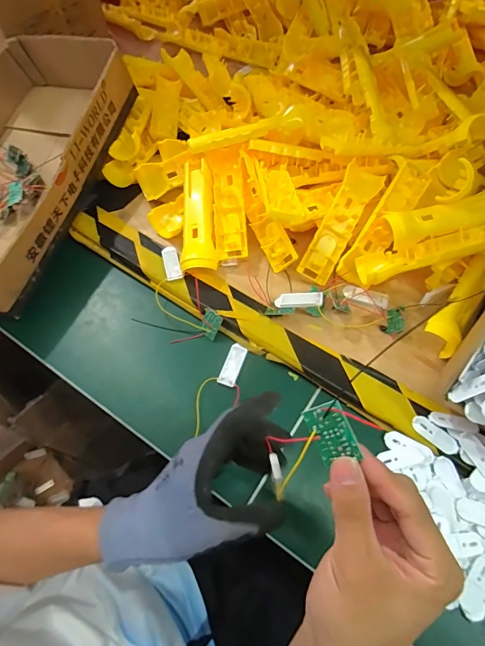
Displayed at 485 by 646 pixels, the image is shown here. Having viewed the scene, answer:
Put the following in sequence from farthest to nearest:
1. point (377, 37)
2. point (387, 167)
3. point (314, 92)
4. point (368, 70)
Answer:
point (377, 37)
point (314, 92)
point (368, 70)
point (387, 167)

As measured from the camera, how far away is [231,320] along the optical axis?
47.6 centimetres

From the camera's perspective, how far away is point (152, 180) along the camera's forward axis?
562 mm

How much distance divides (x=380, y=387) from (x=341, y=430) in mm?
238

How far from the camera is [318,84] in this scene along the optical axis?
0.66 m

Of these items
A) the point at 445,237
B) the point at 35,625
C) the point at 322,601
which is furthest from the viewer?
the point at 445,237

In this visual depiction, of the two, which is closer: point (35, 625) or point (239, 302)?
point (35, 625)

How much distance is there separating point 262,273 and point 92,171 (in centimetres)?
28.6

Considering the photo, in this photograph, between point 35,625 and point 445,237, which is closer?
point 35,625

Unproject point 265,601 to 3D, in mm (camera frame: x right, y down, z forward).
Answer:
(27, 318, 439)

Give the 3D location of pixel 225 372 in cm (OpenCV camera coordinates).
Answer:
(-2.1, 5.9, 45.3)

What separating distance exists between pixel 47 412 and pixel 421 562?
0.62 metres

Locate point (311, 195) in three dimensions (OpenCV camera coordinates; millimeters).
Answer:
(94, -174, 514)

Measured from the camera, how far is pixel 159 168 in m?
0.56

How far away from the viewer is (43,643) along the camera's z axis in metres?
0.33

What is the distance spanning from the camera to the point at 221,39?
2.485 feet

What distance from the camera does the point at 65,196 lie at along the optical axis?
0.50 m

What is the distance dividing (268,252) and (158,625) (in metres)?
0.43

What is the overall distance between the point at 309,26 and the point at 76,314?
719 millimetres

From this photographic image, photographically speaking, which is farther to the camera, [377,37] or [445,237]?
[377,37]

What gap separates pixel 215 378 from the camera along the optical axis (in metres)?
0.45

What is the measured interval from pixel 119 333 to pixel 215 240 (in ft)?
0.57

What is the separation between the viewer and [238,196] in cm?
50.7
